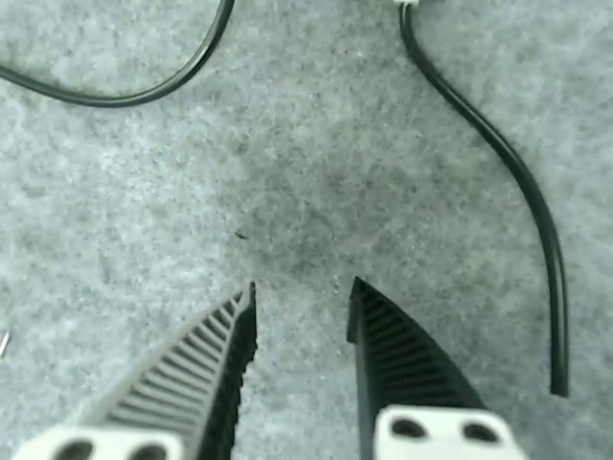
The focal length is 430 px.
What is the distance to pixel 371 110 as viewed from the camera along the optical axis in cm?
13.3

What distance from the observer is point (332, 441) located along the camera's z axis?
14.4 centimetres

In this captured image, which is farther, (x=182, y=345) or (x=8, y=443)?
(x=8, y=443)

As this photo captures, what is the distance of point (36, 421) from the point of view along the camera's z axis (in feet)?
0.479

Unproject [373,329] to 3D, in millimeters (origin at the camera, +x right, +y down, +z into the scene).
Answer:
(17, 24, 107)

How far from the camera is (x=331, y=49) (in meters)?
0.131

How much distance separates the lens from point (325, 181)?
0.135 m

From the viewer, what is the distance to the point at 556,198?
5.28 inches

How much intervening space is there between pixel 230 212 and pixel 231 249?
1.2 centimetres

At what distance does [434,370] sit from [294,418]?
69 mm

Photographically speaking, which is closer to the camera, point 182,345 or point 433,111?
point 182,345

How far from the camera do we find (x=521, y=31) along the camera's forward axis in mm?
129

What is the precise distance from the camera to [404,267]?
0.137 m

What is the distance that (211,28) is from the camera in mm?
131

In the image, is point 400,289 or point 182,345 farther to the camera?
point 400,289

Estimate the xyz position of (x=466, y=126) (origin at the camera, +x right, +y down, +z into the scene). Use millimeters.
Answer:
(49, -32, 132)

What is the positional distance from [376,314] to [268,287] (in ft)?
0.133

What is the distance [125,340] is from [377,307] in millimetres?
84

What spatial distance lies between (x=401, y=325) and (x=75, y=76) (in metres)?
0.122

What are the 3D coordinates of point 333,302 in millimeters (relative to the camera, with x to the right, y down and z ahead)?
(9, 23, 139)
